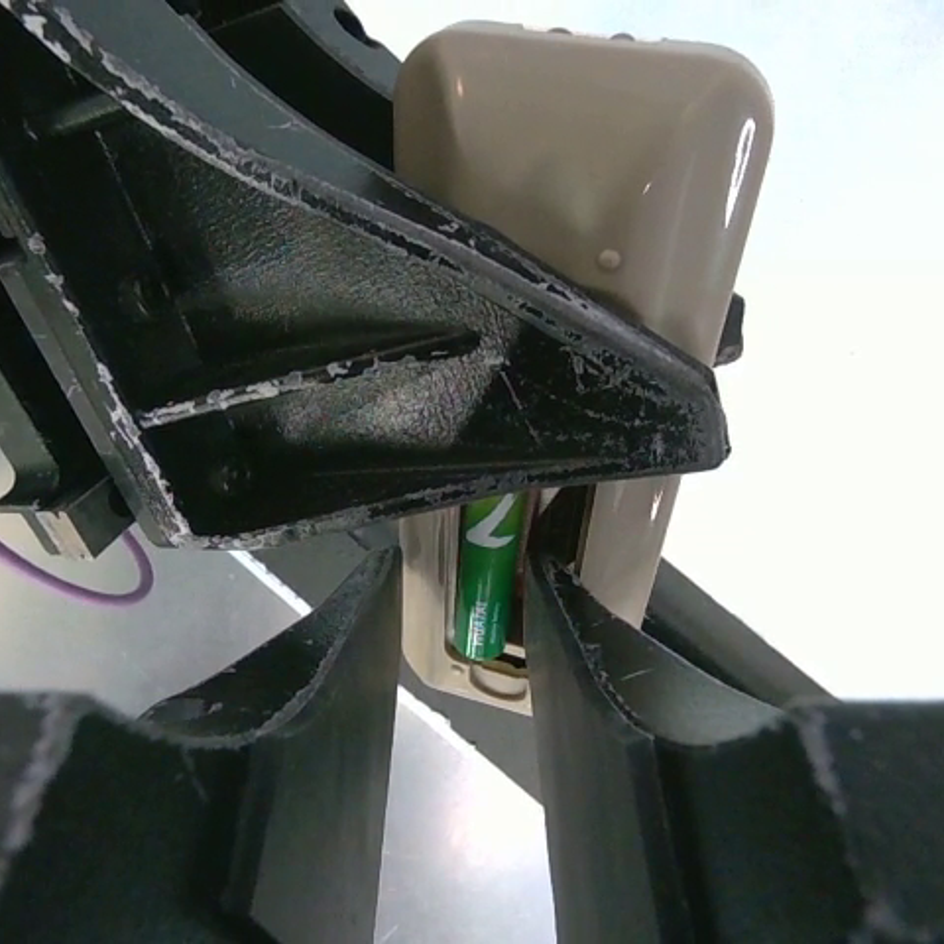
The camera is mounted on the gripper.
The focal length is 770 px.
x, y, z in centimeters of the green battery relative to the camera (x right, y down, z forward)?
(0.4, 0.7, 13.1)
